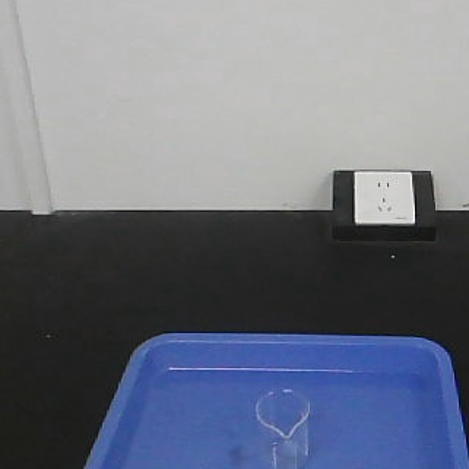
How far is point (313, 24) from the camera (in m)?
0.980
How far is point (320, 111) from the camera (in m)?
1.029
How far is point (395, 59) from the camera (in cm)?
99.6
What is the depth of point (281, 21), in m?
0.974
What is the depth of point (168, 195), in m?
1.083
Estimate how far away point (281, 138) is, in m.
1.050
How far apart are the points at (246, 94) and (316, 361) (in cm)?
41.3
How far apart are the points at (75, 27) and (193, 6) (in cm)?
16.8
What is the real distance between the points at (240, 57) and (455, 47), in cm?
29.5
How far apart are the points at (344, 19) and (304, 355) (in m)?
0.454
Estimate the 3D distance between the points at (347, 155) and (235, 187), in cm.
17.4
